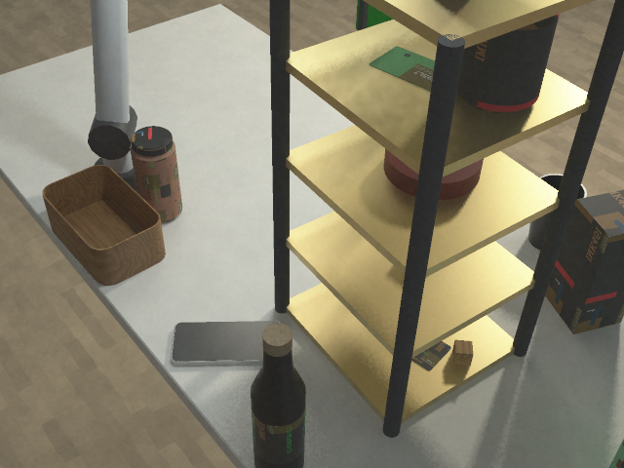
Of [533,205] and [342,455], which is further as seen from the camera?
[342,455]

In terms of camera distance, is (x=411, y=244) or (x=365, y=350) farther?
(x=365, y=350)

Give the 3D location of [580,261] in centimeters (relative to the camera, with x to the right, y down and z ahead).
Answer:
(35.8, 3.7, 103.9)

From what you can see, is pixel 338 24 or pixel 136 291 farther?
pixel 338 24

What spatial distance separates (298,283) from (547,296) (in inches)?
14.35

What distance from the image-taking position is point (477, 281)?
96.6 centimetres

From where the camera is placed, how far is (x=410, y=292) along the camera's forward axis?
78.8 centimetres

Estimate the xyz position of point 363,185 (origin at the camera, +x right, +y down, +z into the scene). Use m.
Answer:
(0.059, -0.055, 0.892)

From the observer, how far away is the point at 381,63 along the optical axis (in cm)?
83.7

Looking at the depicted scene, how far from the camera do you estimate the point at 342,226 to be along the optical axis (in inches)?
40.79

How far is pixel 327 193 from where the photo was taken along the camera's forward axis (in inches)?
34.67

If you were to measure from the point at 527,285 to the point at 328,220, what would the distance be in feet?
0.888

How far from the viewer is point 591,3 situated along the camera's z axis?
3.923 meters

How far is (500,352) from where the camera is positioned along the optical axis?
1.051 meters

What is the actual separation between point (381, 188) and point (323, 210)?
39.6 centimetres

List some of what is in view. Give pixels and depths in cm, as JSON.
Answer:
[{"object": "jar", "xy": [157, 170], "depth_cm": 117.2}, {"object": "bin", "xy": [104, 224], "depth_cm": 123.8}]

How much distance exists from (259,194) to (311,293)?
25.3cm

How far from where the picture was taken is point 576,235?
40.80 inches
